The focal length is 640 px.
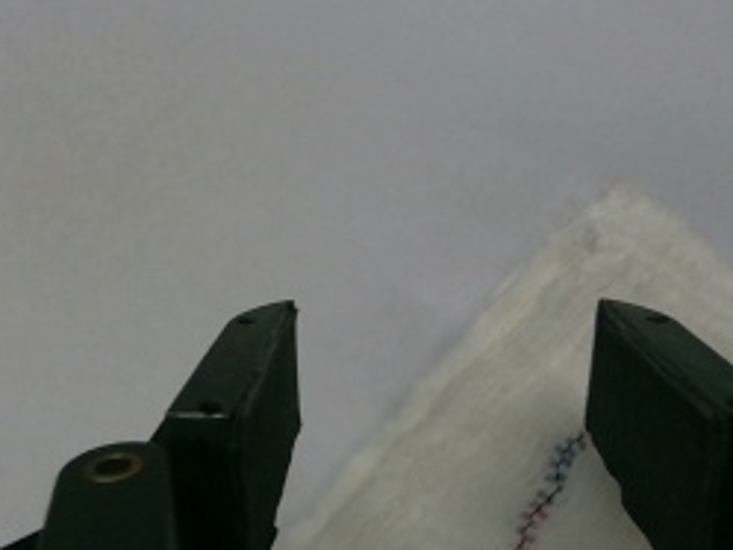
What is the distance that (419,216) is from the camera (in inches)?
6.45

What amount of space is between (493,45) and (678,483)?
152 millimetres

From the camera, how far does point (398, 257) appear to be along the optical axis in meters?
0.159

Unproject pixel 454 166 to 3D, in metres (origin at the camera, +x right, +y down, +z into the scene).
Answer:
(0.024, -0.029, 0.171)

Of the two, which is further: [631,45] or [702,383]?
[631,45]

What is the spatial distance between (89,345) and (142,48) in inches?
4.46

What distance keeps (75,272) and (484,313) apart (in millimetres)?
110

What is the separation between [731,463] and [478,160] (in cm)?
11.6

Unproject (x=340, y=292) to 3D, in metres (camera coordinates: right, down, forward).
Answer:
(-0.006, 0.004, 0.156)

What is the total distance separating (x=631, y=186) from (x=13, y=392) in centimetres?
16.0

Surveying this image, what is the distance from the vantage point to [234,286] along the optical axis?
0.535 ft

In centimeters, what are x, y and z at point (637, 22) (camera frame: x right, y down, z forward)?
(8.0, -7.4, 18.8)

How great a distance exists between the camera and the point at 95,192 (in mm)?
190

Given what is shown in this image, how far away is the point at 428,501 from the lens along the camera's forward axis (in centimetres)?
12.5

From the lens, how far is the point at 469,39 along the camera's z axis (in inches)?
7.73

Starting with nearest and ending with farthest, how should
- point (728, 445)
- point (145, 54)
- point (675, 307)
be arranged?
1. point (728, 445)
2. point (675, 307)
3. point (145, 54)

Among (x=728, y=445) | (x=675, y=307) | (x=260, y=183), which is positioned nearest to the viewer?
(x=728, y=445)

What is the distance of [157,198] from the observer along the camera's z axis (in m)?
0.184

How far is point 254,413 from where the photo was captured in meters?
0.075

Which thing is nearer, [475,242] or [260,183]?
[475,242]

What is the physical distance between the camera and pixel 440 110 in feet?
0.599

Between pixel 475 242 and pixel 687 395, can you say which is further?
pixel 475 242

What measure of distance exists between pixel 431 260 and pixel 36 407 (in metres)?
0.101
